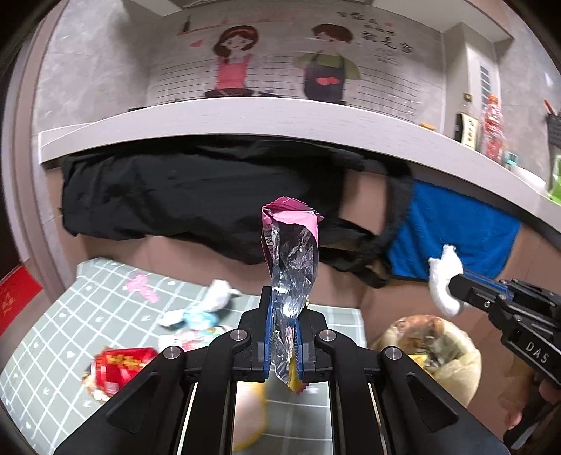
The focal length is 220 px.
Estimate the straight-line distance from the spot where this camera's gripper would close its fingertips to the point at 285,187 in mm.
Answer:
179

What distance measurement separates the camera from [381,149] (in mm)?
240

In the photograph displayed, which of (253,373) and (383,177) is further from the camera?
(383,177)

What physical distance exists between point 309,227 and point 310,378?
0.196 ft

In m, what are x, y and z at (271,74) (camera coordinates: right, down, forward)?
(-0.037, -0.640, 0.677)

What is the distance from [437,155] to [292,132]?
206 millimetres

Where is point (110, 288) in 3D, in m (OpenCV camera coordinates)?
(-0.355, 0.109, 0.336)

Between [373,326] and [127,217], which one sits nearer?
[127,217]

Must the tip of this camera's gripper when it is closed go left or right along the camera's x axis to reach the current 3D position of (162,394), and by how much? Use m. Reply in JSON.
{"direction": "left", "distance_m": 0.037}

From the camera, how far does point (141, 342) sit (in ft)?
0.835

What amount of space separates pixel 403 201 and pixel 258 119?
218 mm

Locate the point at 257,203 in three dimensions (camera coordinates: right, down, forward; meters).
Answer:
(-0.032, -0.044, 0.286)

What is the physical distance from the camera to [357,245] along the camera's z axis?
0.979 feet

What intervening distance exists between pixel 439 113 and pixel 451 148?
2.368ft

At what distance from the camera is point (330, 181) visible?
11.06 inches

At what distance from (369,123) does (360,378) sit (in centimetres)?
27.0

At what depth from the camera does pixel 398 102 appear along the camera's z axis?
0.650 m

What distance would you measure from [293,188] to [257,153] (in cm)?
6.7

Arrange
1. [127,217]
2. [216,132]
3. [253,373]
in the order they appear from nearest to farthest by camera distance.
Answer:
[253,373] < [216,132] < [127,217]

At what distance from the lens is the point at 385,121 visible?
0.223 metres

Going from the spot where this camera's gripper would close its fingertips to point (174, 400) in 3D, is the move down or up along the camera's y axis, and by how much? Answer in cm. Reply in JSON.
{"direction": "down", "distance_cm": 1.7}

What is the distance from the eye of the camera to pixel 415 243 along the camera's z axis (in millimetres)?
299

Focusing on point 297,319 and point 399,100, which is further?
point 399,100

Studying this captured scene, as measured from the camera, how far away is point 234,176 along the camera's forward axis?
0.923ft

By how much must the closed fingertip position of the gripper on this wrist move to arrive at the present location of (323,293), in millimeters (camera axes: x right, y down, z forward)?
(76, 69, 243)

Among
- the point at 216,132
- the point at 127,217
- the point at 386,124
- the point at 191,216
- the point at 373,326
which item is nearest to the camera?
the point at 386,124

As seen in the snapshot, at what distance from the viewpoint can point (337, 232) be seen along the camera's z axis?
31.0 cm
